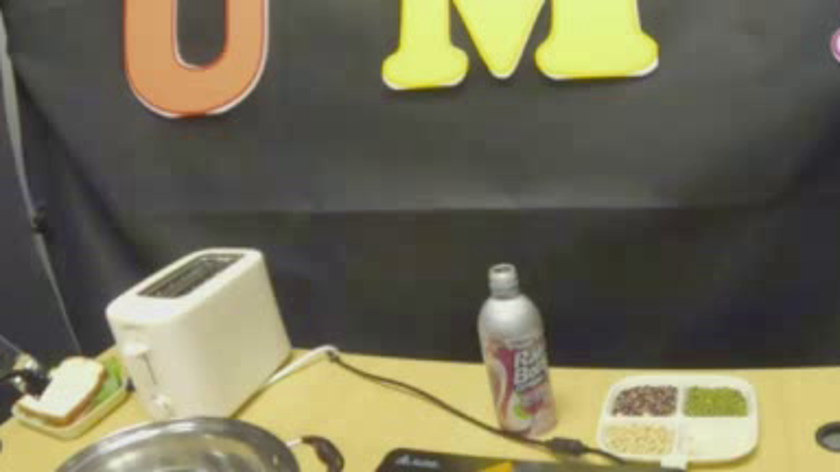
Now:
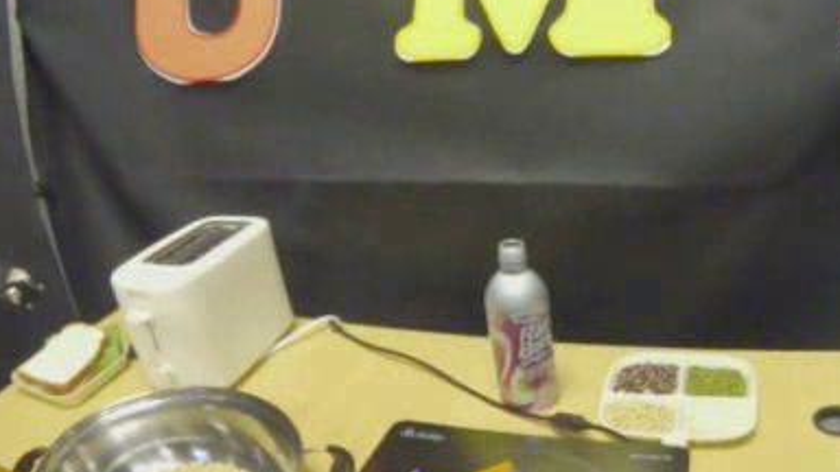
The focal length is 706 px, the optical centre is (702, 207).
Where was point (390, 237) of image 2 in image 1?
[384, 265]
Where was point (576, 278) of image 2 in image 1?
[570, 302]
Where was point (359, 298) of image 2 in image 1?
[355, 328]
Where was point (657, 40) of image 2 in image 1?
[644, 59]
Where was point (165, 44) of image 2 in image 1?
[154, 78]
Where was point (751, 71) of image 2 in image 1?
[739, 87]
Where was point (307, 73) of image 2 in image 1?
[296, 103]
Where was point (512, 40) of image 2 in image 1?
[499, 64]
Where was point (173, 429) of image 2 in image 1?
[172, 458]
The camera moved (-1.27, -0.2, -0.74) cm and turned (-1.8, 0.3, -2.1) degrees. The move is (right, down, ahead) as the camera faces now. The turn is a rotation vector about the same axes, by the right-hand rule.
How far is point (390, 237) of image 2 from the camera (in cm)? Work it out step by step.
Same point in image 1: (384, 265)
Lens distortion: too large to triangulate
Depth: about 87.6 cm
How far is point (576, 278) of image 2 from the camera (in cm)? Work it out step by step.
Same point in image 1: (570, 302)
Lens distortion: too large to triangulate
Depth: about 89.1 cm
